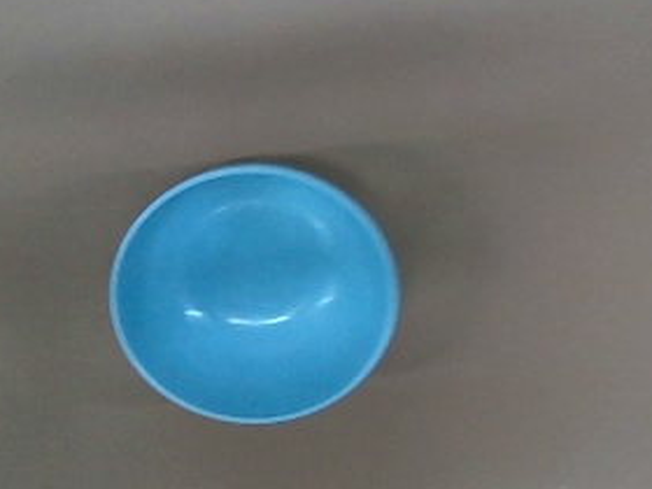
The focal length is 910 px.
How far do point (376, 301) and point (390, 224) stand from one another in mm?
45

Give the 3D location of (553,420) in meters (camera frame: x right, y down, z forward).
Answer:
(0.133, 0.103, 0.526)

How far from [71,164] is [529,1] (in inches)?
9.40

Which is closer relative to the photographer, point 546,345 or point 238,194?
point 238,194

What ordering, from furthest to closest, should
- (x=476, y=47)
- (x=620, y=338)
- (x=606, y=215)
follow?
(x=620, y=338) > (x=606, y=215) > (x=476, y=47)

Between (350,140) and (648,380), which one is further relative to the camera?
(648,380)

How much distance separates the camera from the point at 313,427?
519mm

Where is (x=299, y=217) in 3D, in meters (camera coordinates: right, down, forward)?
(-0.013, -0.014, 0.458)

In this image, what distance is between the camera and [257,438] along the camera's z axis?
521 millimetres

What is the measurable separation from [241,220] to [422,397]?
0.150m

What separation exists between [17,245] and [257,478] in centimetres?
19.1

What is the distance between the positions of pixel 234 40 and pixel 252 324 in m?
0.148

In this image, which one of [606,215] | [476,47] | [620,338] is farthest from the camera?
[620,338]

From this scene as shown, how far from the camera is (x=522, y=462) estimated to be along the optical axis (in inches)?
21.11

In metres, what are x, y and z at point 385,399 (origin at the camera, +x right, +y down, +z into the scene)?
(0.034, 0.088, 0.515)

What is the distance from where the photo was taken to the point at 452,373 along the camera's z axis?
510mm

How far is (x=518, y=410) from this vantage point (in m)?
0.522

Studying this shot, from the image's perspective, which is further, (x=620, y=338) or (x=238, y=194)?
(x=620, y=338)

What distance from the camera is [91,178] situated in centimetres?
45.5

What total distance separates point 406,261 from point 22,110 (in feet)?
0.682

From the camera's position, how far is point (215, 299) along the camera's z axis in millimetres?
474

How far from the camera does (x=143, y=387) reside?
504mm

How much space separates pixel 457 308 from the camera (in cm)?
49.4
